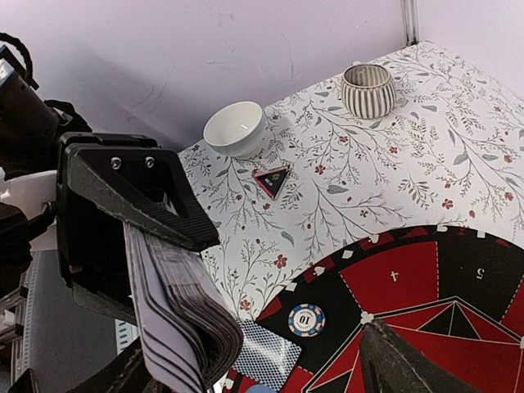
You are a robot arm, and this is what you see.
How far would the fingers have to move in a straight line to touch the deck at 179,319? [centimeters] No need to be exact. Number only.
4
